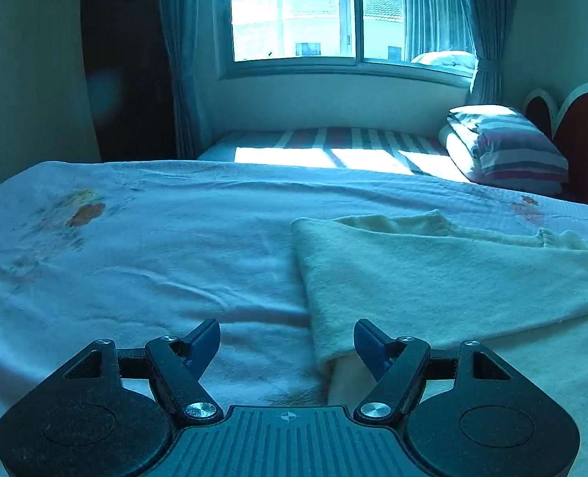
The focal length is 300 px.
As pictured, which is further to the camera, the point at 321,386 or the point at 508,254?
the point at 508,254

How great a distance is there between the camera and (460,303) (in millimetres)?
197

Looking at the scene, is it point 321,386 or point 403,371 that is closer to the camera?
point 403,371

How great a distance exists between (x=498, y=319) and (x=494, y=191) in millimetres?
272

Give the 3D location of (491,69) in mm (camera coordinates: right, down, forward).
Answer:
(1196, -1045, 1285)

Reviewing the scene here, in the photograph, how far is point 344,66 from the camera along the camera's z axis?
157.9 centimetres

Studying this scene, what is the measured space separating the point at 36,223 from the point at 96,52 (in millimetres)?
2229

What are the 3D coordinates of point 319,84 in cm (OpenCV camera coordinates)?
(15.9, -94.9, 165.3)

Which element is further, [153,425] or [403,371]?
[403,371]

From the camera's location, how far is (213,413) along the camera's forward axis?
0.193ft

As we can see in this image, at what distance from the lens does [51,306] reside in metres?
0.201

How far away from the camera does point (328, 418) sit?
0.059m

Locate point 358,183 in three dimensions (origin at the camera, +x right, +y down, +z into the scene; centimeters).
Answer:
(8.2, -7.0, 36.7)

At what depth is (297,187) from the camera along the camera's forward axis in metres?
0.359

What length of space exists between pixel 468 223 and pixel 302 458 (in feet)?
1.040

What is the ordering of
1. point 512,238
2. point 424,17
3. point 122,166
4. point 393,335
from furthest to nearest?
1. point 424,17
2. point 122,166
3. point 512,238
4. point 393,335

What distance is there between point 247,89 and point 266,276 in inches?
71.04

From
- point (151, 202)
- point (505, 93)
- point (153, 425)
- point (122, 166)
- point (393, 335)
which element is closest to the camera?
point (153, 425)

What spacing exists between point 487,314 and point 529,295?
4.8 cm

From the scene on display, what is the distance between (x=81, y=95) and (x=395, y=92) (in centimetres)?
236.8

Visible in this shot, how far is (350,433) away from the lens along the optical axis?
0.054 m

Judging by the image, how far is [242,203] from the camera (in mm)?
329

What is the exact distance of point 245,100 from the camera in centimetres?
175.7
